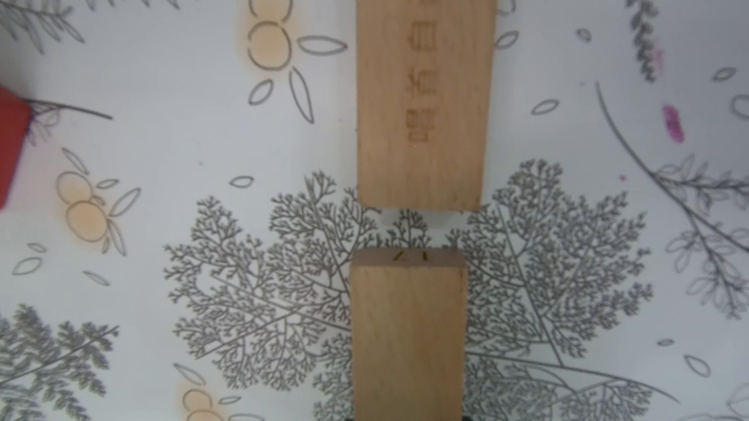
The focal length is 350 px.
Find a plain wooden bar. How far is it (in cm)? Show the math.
Location: (409, 355)
Edge pixels: (354, 398), (462, 398)
Size in the image = 462 − 354 = 108 px
True size ≈ 2.5 cm
Distance = focal length × true size / size in the image = 350 × 2.5 / 108 = 8.1 cm
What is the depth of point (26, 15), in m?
0.077
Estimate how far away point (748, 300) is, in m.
0.088
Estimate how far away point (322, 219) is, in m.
0.086
